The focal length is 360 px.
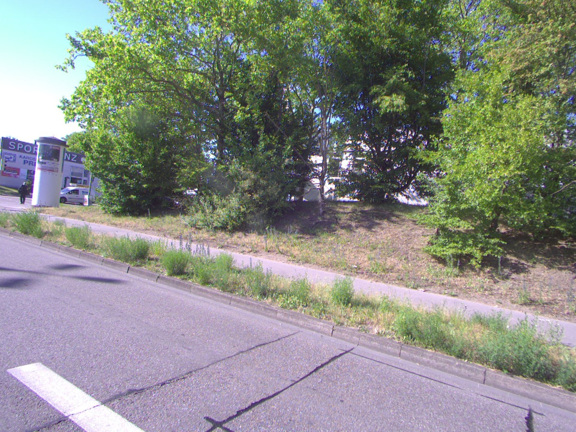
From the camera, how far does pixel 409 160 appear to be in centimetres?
1427

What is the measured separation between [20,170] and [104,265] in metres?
51.2

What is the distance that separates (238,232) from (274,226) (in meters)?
1.43

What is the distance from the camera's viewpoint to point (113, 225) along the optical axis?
15677mm

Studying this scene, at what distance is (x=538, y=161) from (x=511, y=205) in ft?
3.95

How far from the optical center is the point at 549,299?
781 centimetres

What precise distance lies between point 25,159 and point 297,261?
5273cm

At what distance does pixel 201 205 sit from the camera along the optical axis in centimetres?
1508

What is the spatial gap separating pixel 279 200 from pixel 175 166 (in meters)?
6.62

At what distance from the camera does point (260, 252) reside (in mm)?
11543

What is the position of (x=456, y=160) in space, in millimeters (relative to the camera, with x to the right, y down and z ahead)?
(5231, -1658, 10907)

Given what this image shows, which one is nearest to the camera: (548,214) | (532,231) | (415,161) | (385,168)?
(548,214)

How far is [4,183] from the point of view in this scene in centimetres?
4707

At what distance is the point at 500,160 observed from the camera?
8286mm

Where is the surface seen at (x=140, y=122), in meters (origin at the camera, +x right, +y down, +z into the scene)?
(-6.80, -4.15, 16.68)

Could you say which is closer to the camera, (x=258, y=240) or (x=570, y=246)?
(x=570, y=246)

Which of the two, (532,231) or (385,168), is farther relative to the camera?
(385,168)

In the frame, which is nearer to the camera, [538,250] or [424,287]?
[424,287]

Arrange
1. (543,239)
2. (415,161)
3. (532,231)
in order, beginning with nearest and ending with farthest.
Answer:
(543,239) → (532,231) → (415,161)

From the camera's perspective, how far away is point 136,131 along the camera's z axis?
1673 centimetres

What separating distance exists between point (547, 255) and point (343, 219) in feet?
21.8

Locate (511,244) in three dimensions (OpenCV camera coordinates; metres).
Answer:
(6.67, 0.82, 10.41)

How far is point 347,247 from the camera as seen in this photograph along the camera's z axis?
11675 mm
